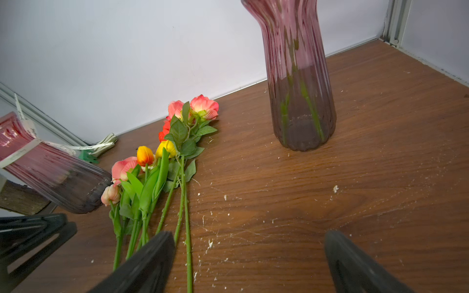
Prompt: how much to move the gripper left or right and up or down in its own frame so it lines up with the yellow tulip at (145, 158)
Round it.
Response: Left by 21 cm / down by 10 cm

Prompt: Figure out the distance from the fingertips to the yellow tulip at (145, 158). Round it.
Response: Roughly 35 cm

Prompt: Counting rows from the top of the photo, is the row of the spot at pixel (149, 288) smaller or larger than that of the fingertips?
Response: Larger

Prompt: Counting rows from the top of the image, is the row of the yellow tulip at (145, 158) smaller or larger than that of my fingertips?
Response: Smaller

